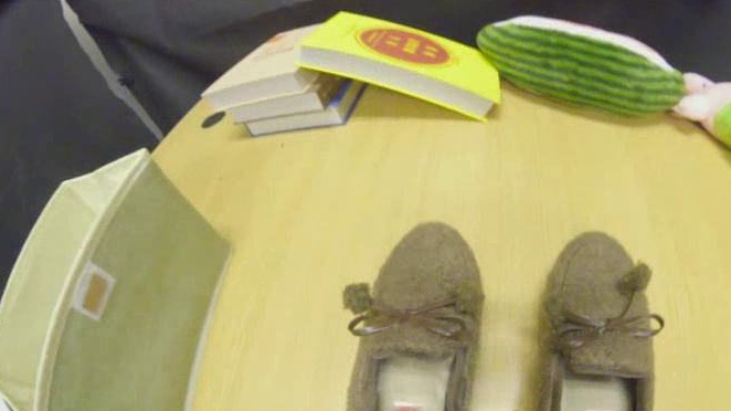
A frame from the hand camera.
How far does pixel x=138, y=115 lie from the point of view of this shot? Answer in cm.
96 cm

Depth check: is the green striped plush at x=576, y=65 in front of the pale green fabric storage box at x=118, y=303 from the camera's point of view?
nope

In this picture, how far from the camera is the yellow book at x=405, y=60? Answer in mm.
459 mm

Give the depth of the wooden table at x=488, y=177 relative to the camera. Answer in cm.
40 cm

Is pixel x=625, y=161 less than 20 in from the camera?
yep

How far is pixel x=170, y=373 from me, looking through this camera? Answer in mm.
281 mm

